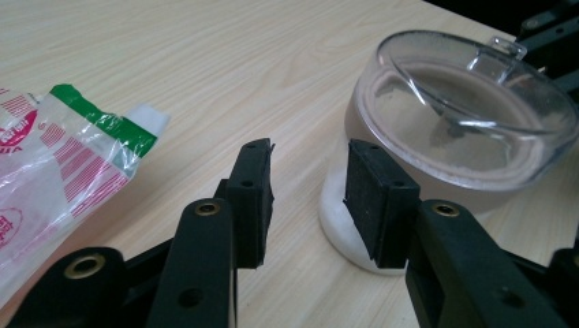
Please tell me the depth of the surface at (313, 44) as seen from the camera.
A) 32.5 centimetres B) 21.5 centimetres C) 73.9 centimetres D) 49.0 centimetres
A)
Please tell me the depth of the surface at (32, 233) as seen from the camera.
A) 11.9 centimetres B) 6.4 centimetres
A)
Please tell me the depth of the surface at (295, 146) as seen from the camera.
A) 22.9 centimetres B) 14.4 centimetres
A)
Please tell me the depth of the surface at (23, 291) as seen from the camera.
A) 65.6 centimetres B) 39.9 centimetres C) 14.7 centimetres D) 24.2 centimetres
C)
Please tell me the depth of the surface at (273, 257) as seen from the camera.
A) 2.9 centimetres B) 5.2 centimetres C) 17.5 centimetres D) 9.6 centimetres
C)
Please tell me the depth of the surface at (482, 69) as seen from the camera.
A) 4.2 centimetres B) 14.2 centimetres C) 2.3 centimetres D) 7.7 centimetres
B)
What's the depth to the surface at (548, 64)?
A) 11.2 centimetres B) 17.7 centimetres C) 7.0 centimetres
B)
